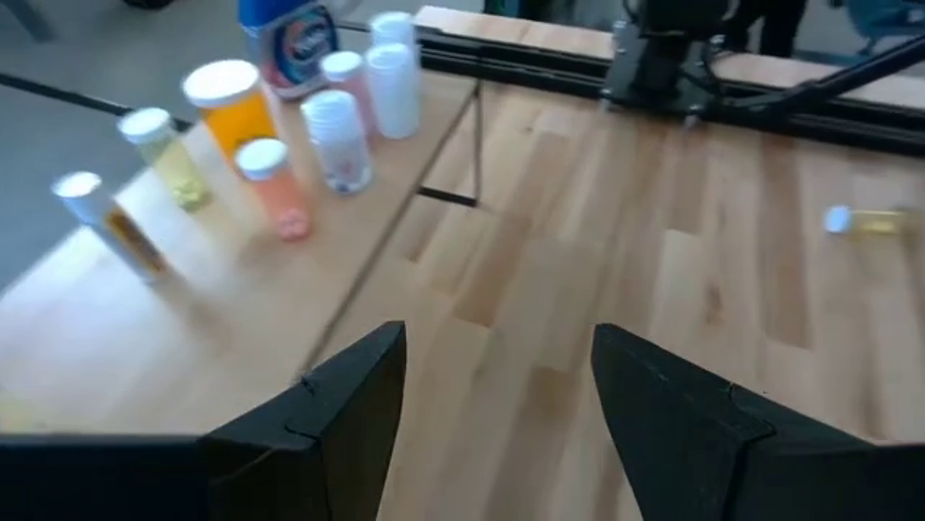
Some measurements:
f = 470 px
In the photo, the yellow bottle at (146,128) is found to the left of the gripper.
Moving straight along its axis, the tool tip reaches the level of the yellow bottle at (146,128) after 19 centimeters.
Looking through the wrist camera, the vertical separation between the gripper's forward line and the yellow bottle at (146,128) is 4 centimeters up.
